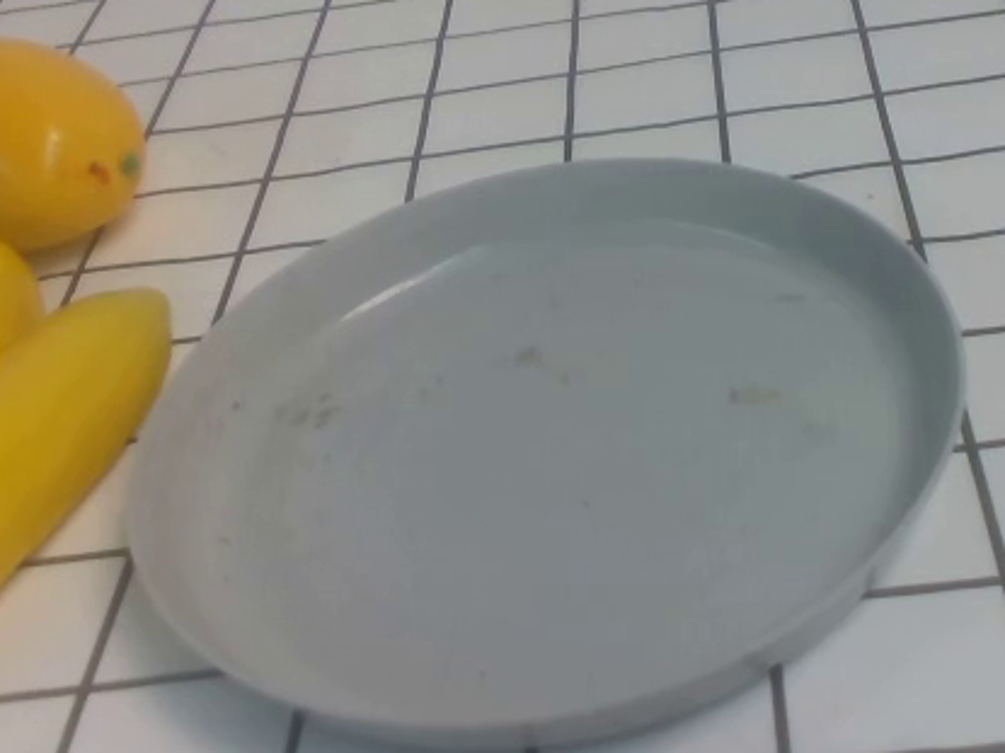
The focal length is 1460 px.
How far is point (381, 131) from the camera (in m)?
0.491
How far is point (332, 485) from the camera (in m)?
0.354
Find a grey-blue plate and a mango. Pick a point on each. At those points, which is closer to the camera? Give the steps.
Grey-blue plate: pixel (546, 444), depth ≈ 35.6 cm
Mango: pixel (20, 136), depth ≈ 41.8 cm
Compare the depths: 35.6 < 41.8
Answer: grey-blue plate
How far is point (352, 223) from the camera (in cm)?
45.1
